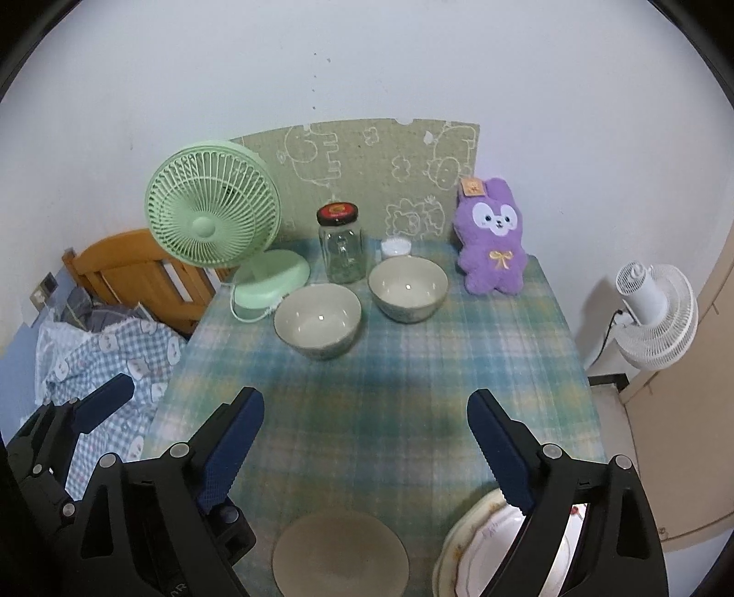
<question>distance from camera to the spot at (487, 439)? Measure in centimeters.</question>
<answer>Approx. 9.2 centimeters</answer>
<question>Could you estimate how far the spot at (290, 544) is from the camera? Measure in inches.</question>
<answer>Approx. 7.6 inches</answer>
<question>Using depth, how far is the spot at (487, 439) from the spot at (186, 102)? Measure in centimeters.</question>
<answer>Approx. 70.1 centimeters</answer>
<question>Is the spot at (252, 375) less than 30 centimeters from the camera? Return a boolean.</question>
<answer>False</answer>
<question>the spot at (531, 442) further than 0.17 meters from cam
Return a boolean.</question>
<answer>False</answer>
